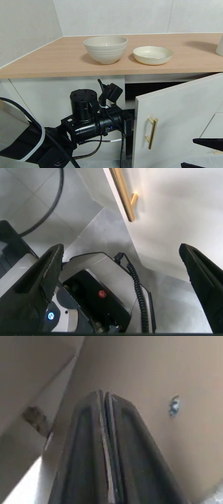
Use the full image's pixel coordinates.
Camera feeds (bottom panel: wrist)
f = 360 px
<question>How far does the spot at pixel 47,344 sit from the spot at pixel 2,456 (cm)?</question>
<answer>Close to 22.1cm.</answer>
<question>which one is more distant the spot at pixel 2,456 or the spot at pixel 22,392</question>
<answer>Probably the spot at pixel 2,456.</answer>
<question>Pick the farther one: the spot at pixel 5,405 or the spot at pixel 47,344.</question>
<answer>The spot at pixel 47,344 is further away.</answer>
